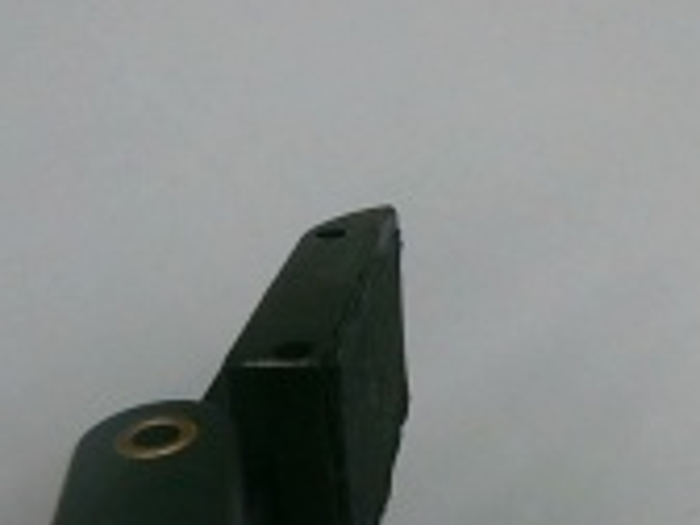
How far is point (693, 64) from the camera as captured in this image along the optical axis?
220mm

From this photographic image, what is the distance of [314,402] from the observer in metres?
0.078

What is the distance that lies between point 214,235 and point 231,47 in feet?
0.170

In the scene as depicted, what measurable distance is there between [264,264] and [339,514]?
0.333 ft

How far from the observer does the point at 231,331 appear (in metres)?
0.170

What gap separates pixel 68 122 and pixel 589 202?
10.7cm

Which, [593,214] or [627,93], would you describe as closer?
[593,214]

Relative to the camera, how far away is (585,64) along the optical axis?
21.7cm

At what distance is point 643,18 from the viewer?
228 mm

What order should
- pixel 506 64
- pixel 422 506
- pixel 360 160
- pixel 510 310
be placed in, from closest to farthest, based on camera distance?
pixel 422 506, pixel 510 310, pixel 360 160, pixel 506 64

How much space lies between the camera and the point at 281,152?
0.641ft

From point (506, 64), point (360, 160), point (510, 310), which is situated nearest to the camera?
point (510, 310)

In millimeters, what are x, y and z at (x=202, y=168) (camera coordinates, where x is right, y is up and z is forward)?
(-28, 18, 192)

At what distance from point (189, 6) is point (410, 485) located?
12.4 centimetres

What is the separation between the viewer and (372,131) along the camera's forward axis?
0.200 meters

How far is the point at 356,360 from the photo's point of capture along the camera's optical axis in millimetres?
87

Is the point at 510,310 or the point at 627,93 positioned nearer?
the point at 510,310

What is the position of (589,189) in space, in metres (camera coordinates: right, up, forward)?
(0.052, 0.016, 0.194)

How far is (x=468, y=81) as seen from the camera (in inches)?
8.30

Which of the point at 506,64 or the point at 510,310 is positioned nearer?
the point at 510,310

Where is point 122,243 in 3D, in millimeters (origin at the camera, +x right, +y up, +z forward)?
(-41, 3, 180)

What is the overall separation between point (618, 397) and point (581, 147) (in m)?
0.063

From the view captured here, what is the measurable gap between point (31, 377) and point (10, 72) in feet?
0.237
